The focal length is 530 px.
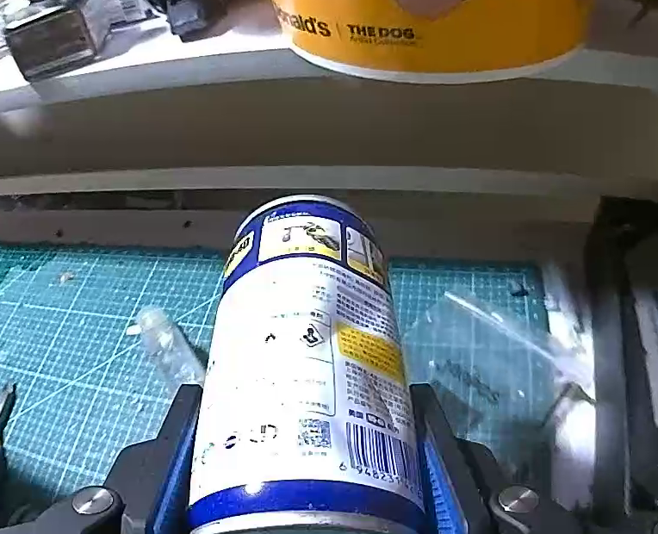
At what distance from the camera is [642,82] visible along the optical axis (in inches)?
6.67

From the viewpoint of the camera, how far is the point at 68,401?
264 millimetres

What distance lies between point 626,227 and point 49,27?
0.299 meters

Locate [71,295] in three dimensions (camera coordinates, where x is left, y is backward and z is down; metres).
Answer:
(0.168, -0.319, 0.019)

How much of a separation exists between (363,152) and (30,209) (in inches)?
10.94

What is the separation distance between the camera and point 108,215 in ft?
1.206

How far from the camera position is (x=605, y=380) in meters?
0.217

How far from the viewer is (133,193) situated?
0.364 m

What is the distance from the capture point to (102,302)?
0.311 metres

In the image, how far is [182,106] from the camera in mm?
319

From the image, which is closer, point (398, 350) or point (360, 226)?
point (398, 350)

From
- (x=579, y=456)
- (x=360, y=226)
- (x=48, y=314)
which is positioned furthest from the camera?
(x=48, y=314)

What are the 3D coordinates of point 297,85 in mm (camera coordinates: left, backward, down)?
(18, -299, -106)

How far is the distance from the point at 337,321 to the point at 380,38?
9.7 cm

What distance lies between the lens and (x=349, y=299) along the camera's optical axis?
0.108m

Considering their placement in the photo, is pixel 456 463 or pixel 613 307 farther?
pixel 613 307

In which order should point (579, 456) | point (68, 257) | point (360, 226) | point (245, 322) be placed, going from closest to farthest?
point (245, 322) < point (360, 226) < point (579, 456) < point (68, 257)

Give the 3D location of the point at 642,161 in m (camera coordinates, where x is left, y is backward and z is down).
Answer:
(-0.195, -0.285, -0.065)

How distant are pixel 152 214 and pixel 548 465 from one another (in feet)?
0.971

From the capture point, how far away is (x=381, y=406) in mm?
91

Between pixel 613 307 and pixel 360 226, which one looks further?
pixel 613 307

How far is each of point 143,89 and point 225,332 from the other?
0.526 feet

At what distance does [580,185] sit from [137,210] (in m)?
0.298
